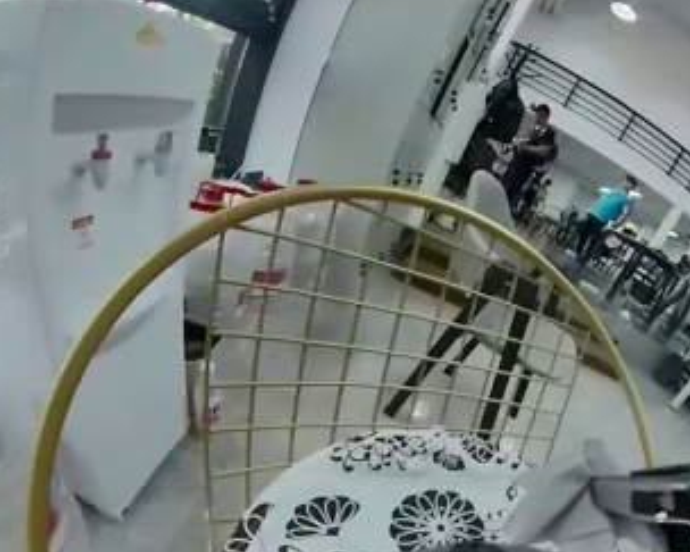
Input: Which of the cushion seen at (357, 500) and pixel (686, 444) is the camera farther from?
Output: pixel (686, 444)
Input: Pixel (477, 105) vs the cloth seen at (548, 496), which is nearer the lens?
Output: cloth seen at (548, 496)
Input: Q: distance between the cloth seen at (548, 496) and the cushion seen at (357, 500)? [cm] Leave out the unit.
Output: 17.7
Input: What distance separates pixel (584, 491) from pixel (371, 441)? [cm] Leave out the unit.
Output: 21.0
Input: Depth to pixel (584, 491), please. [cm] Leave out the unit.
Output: 20.7
